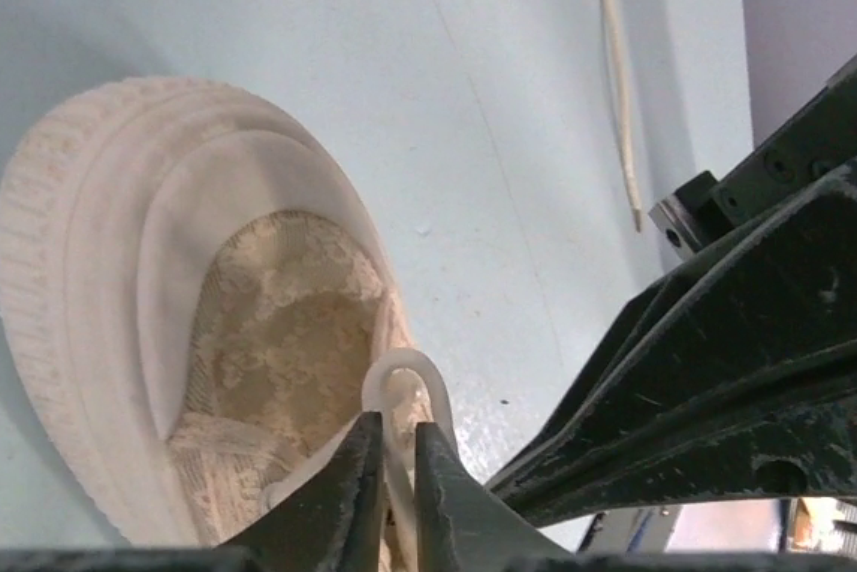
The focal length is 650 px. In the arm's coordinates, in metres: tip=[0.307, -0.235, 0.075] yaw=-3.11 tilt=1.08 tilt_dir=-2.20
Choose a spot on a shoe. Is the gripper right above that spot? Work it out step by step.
Shoe: at (202, 307)
Going straight down, the gripper lands at: (288, 410)
Offset right in the image ≈ -0.036 m
Offset up in the image ≈ 0.029 m
Image right, in the arm's axes = (cos(yaw), sin(yaw)) = (cos(-3.11), sin(-3.11)) = (-1.000, -0.032)
Image up, in the arm's axes = (-sin(yaw), cos(yaw)) = (0.032, -1.000)
Move = offset right * image right + offset up * image up = -0.036 * (-1.000, -0.032) + 0.029 * (0.032, -1.000) = (0.037, -0.028) m
Target = tip + move = (0.307, -0.235) + (0.037, -0.028) = (0.344, -0.263) m
Length of the move = sqrt(0.037^2 + (-0.028)^2) = 0.046 m
Lined up (within 0.02 m)? 0.046 >= 0.02, so no
